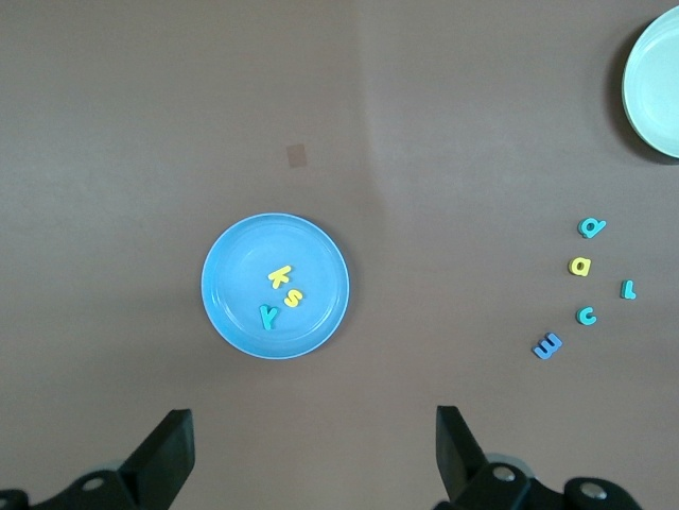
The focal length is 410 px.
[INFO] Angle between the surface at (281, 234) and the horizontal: 10°
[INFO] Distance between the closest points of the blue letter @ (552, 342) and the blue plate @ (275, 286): 27.4 centimetres
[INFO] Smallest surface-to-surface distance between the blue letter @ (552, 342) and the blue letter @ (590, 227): 14.0 centimetres
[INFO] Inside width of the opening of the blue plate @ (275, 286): 18.6 centimetres
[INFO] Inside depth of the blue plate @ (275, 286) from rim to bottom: 1.8 centimetres
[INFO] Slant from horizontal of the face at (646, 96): 4°
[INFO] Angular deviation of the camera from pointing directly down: 5°
